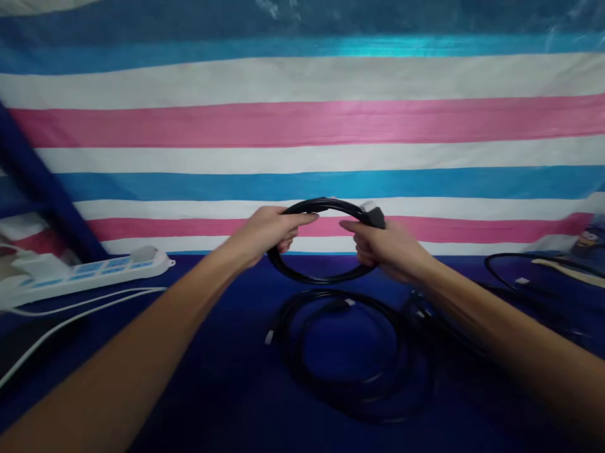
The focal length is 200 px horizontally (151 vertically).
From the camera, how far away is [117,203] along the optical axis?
0.400 meters

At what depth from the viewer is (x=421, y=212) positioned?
420 millimetres

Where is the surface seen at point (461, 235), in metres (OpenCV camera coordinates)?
(0.334, 0.025, 0.428)

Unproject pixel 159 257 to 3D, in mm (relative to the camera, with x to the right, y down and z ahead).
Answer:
(-287, 82, 391)

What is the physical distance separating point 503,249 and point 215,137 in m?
0.677

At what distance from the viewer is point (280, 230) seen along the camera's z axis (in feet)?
0.635

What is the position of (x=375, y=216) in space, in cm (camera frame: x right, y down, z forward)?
(7.8, -1.5, 21.4)

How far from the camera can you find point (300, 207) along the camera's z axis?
0.741 ft

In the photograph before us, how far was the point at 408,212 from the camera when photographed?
1.386 feet

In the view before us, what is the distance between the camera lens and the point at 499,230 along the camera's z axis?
42.2 cm

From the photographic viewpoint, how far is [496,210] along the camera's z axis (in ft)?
1.318

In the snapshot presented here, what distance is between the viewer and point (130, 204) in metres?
0.401

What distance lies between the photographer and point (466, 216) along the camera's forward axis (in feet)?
1.348
